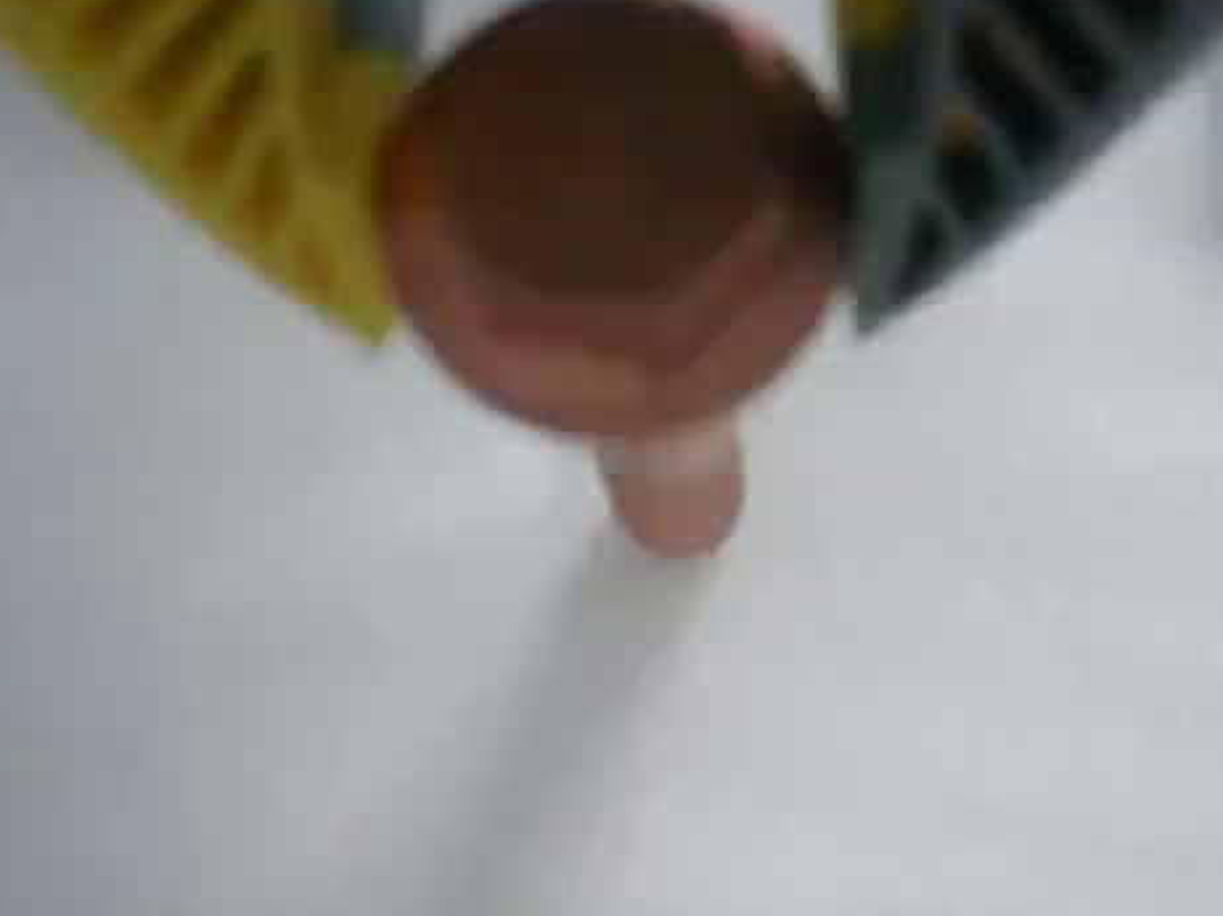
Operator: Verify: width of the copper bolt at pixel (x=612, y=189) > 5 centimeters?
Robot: No
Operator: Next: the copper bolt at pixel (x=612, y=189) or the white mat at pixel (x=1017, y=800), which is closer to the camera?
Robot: copper bolt
